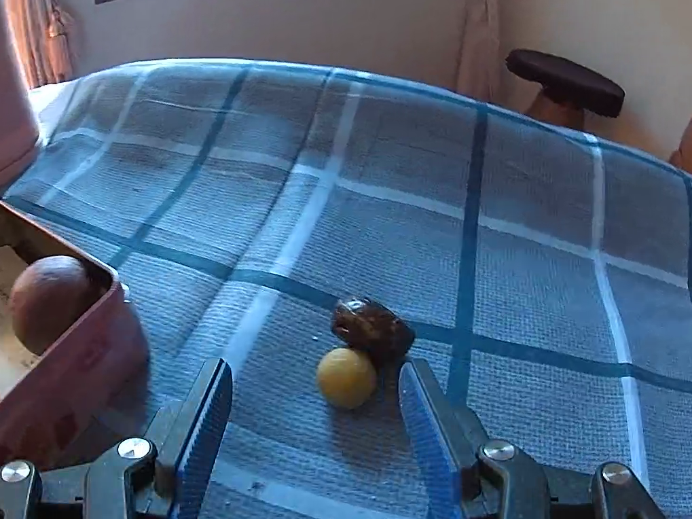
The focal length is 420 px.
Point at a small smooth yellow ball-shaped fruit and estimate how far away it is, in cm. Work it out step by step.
Location: (346, 378)
Edge pixels: (328, 352), (363, 404)
Apparent span = √((363 − 328)² + (404 − 352)²) = 63 px
Physical span ≈ 2.7 cm
Distance from the camera = focal length × physical span ÷ apparent span = 420 × 2.7 ÷ 63 = 18.0 cm
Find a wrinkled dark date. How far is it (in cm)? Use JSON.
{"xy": [373, 326], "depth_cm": 17.4}
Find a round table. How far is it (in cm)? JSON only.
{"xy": [512, 199], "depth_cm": 27.8}
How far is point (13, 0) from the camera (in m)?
0.621
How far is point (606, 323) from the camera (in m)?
0.210
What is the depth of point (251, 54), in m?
1.246
